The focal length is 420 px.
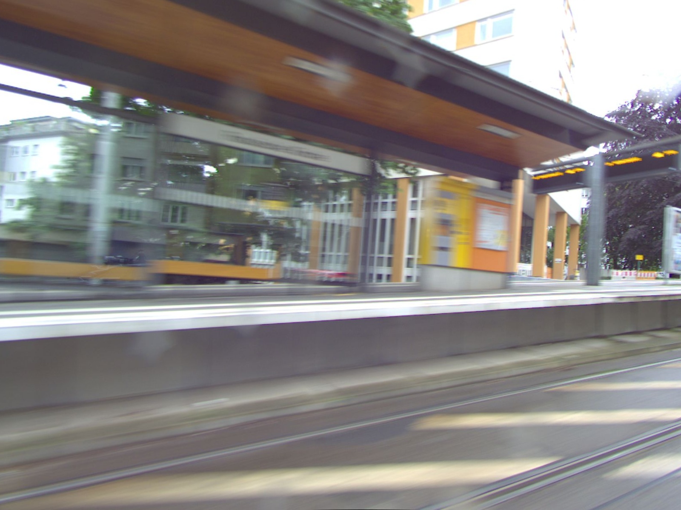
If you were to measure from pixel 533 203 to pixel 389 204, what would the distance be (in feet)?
37.9

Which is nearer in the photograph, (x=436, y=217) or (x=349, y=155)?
(x=349, y=155)

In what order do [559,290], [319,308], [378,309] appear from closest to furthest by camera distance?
[319,308] < [378,309] < [559,290]

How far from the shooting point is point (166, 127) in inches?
222

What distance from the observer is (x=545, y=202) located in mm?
26171

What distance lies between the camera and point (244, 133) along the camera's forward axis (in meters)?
6.41

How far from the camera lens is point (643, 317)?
27.9 feet

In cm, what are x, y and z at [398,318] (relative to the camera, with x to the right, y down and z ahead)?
(79, 84, 567)

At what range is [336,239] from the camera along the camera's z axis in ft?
93.7

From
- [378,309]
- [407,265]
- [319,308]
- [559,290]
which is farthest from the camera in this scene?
[407,265]

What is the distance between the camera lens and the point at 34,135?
45150 millimetres

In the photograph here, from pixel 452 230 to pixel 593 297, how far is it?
2.96 meters

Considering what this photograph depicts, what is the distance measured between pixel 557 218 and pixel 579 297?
27085mm

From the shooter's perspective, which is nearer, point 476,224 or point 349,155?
point 349,155

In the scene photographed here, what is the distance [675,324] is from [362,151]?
7424 millimetres

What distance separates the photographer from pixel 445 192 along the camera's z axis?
772 centimetres

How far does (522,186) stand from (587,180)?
15.6 metres

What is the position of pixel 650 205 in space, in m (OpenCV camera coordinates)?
(25.72, -3.98, 33.20)

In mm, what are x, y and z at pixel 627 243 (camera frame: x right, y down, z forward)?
(23935, -925, 33506)

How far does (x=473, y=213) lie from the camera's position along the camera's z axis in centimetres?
798

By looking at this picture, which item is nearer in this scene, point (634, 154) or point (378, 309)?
point (378, 309)

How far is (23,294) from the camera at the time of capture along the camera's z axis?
331 centimetres

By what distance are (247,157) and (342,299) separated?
12.9 metres
